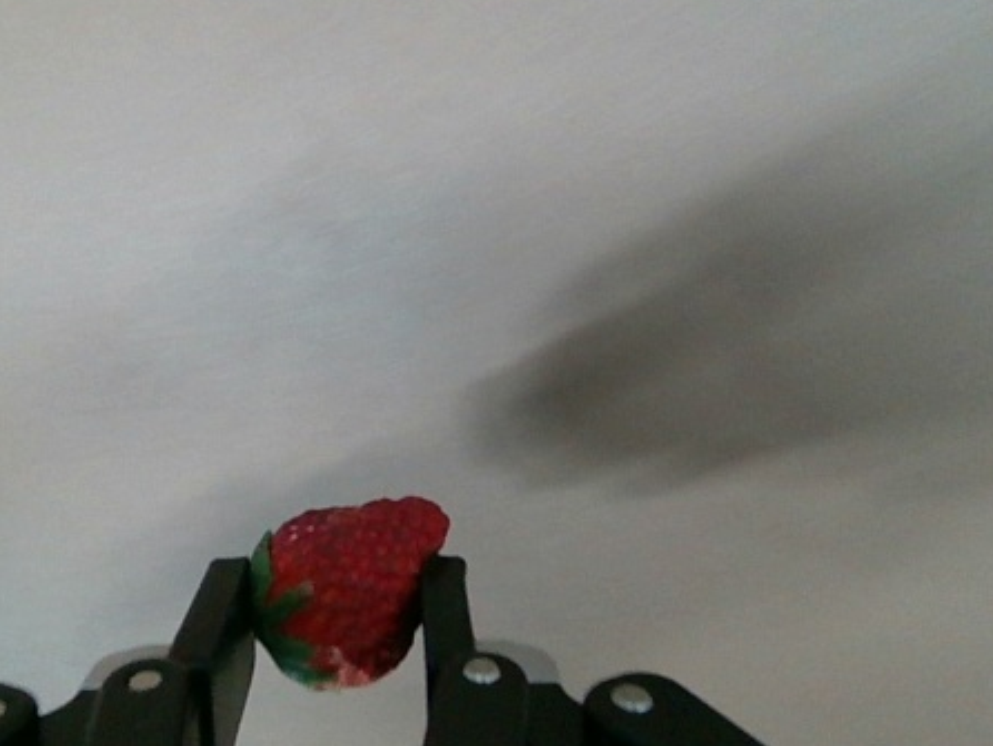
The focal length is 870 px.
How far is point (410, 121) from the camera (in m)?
0.184
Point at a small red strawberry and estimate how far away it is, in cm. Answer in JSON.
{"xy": [339, 571], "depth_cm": 14.8}
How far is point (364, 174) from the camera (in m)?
0.192
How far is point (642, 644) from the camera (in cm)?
20.0
